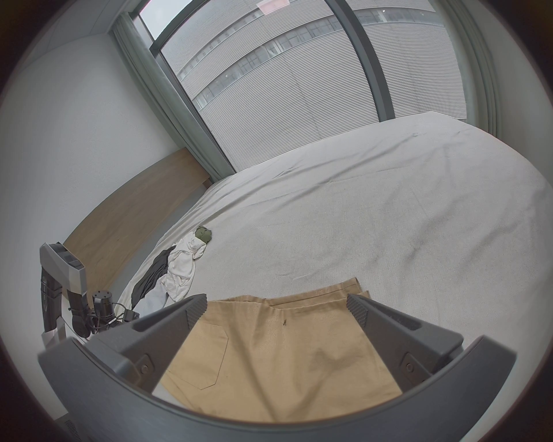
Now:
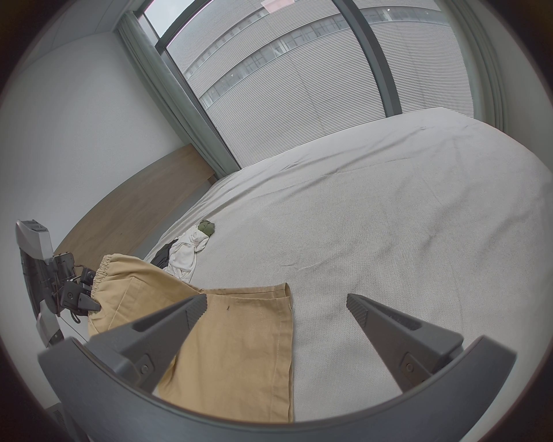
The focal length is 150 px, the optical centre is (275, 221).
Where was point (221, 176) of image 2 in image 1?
[216, 179]
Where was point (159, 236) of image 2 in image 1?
[155, 242]
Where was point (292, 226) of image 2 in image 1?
[287, 236]
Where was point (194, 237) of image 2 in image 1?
[192, 244]
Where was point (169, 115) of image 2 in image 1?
[164, 119]
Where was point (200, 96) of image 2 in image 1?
[194, 97]
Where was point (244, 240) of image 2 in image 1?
[241, 248]
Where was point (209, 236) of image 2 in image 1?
[206, 243]
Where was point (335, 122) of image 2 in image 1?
[328, 126]
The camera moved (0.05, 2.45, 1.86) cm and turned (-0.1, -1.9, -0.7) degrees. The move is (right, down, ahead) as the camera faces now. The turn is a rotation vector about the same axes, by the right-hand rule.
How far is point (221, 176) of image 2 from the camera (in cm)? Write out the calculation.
In image 1: (216, 179)
Lens distortion: small
Without the rotation = (216, 179) rotated by (0.1, 1.9, 0.7) degrees = (222, 179)
Parallax in y = 179 - 176 = 3 px, too small to triangulate
Depth ≈ 141.1 cm
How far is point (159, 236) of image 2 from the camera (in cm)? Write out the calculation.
In image 1: (155, 242)
Lens distortion: too large to triangulate
Depth ≈ 89.3 cm
